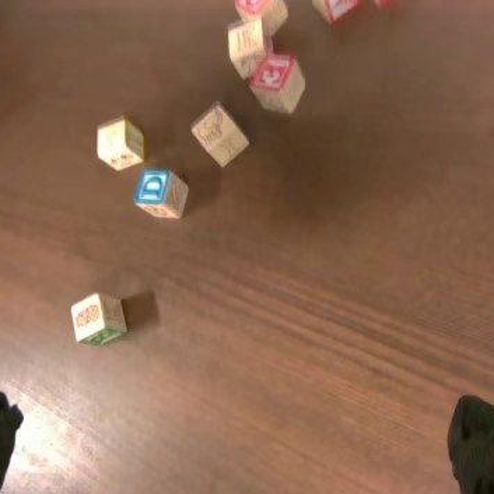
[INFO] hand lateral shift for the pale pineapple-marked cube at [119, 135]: left: 10 cm
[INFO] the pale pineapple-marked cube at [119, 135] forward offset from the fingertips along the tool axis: 34 cm
